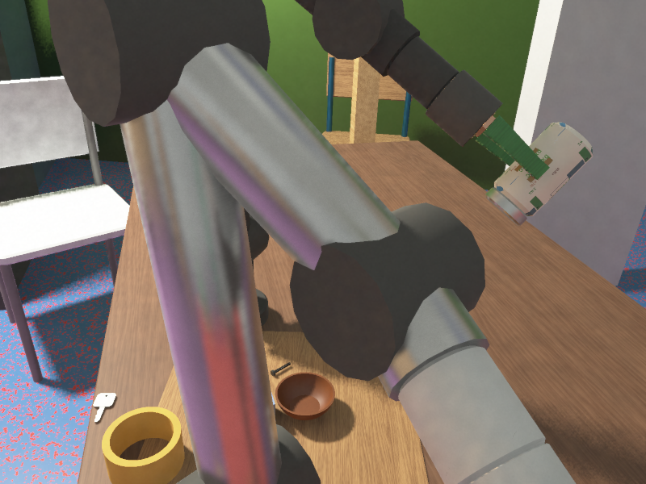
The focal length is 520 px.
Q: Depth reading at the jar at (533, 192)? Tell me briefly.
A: Looks like 61 centimetres.
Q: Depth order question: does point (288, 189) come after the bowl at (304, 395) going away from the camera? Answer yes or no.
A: No
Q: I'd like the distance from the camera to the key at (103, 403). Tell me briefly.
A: Looks like 75 centimetres.
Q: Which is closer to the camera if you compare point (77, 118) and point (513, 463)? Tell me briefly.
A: Closer: point (513, 463)
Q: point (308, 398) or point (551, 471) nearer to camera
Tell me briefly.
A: Point (551, 471) is closer to the camera.
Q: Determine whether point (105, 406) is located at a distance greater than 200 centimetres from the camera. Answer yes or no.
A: No
